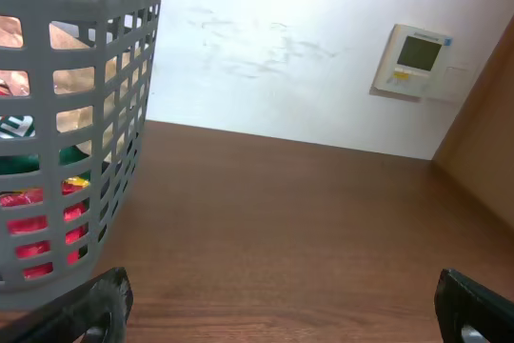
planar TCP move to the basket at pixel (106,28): 0.096 meters to the left / 0.072 meters up.
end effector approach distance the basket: 0.109 meters.
